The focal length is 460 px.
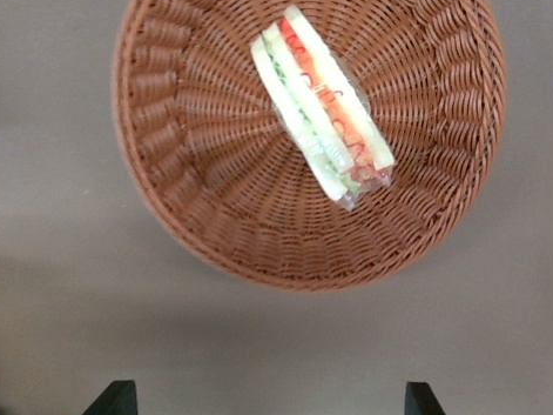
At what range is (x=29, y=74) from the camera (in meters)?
0.413

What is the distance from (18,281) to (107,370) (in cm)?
13.4

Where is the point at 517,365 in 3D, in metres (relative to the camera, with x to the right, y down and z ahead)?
(0.260, 0.170, 0.462)

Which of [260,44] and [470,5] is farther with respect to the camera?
[260,44]

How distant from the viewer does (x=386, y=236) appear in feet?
1.299

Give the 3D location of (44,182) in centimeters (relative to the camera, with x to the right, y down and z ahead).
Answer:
(-21.7, -2.2, 44.4)

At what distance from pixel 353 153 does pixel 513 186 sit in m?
0.202

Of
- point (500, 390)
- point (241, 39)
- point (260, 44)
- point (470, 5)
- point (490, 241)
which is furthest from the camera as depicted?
point (500, 390)

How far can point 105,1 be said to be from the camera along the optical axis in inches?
15.30

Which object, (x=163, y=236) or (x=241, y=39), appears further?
(x=163, y=236)

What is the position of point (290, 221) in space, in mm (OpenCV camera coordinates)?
(14, 14, 423)

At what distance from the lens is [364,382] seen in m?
0.486

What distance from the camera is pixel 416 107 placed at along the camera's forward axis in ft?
1.232

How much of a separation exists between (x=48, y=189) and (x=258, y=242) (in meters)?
0.206

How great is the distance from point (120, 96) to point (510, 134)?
0.323 m

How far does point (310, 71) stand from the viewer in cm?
31.8

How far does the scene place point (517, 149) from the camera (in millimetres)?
392

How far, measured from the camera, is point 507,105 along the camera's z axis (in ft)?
1.251

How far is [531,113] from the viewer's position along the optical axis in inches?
15.03

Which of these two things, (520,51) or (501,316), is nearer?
(520,51)

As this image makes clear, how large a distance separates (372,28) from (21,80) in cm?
30.0

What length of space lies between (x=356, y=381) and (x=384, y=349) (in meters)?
0.052

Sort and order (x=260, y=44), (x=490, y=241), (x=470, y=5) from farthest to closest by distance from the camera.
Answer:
(x=490, y=241) → (x=260, y=44) → (x=470, y=5)
